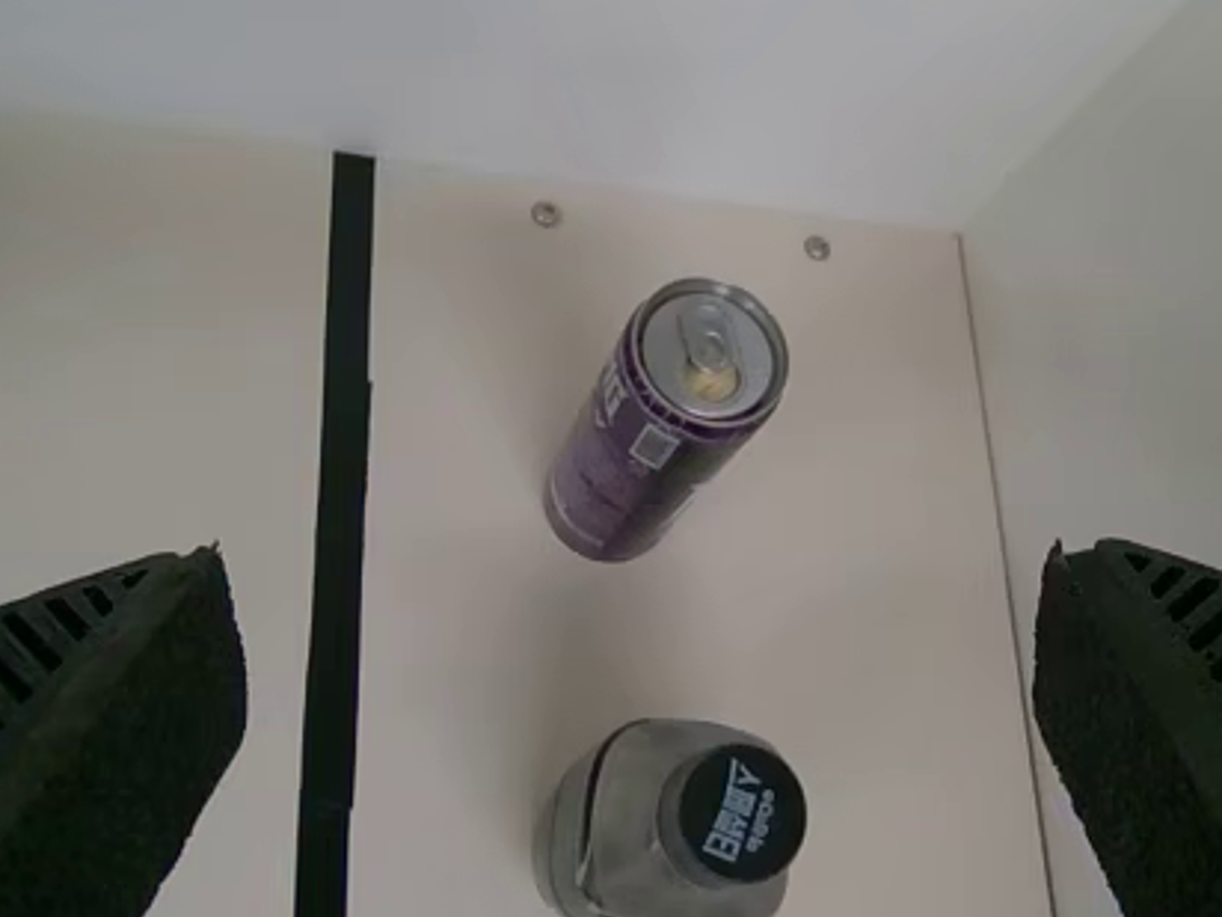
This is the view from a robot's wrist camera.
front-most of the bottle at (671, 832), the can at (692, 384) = bottle
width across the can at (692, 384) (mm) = 52
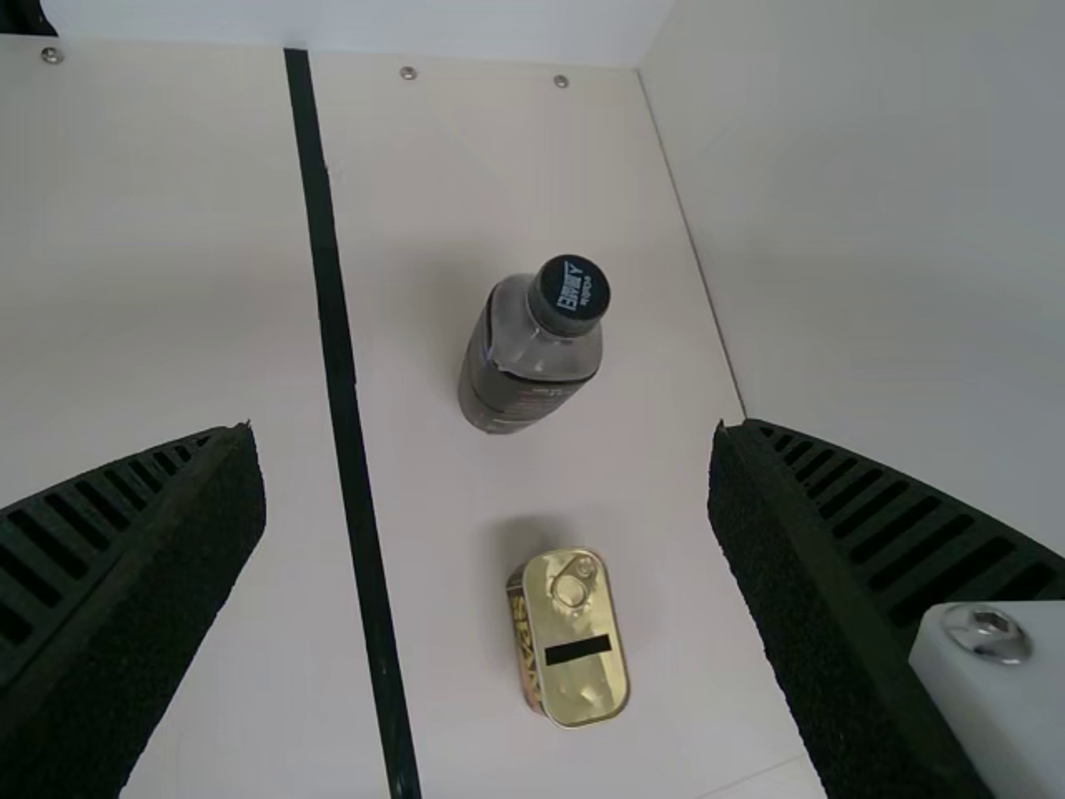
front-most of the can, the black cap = black cap
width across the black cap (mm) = 38
